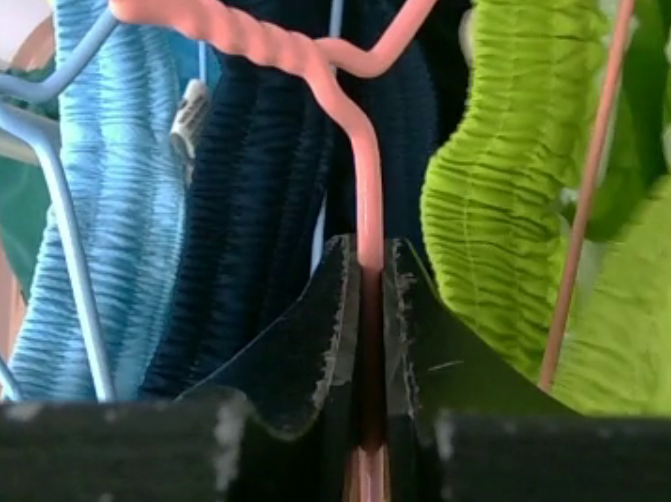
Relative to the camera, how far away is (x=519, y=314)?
0.20m

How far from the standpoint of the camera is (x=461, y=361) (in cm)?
8.3

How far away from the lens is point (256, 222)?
0.768ft

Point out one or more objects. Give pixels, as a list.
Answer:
- pink hanger [217, 23]

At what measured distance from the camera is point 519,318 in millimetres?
199

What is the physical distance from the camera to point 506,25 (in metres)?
0.19

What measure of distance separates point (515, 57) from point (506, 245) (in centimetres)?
5.1

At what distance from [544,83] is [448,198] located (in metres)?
0.04

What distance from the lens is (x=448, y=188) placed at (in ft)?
0.64

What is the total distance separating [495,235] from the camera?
0.20 m

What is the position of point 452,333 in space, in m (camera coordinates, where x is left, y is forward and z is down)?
(-0.015, 0.092, 0.010)

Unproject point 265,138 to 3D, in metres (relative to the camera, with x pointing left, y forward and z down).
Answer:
(0.022, 0.233, -0.036)

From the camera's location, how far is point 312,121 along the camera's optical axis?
0.23 metres
